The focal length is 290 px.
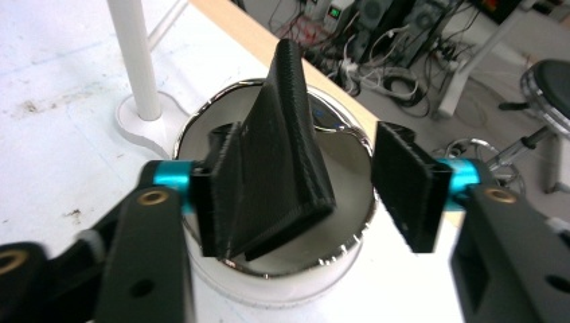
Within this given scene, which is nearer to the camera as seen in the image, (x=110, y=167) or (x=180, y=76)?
(x=110, y=167)

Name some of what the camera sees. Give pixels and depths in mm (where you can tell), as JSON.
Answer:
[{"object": "post", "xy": [136, 57], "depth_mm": 213}, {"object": "cup", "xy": [203, 131]}]

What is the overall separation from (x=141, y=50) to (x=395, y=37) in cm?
146.3

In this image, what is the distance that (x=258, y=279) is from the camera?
8.27 inches

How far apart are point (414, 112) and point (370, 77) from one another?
0.269 meters

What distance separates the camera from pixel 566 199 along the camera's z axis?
127.7 centimetres

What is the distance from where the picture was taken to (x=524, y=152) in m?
0.949

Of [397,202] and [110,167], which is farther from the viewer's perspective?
[110,167]

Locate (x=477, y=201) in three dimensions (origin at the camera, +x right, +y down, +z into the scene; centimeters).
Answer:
(4.8, 1.0, 7.2)

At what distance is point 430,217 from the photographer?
8.6cm

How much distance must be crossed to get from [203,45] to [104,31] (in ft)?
0.368

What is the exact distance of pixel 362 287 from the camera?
240 mm

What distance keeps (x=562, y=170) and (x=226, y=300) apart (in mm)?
1689

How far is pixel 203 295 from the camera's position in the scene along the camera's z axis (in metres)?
0.209

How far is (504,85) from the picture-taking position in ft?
5.530

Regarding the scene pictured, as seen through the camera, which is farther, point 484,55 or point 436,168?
point 484,55

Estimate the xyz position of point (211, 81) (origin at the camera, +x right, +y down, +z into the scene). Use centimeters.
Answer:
(-8.0, -9.0, 32.4)

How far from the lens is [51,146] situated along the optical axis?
0.809ft
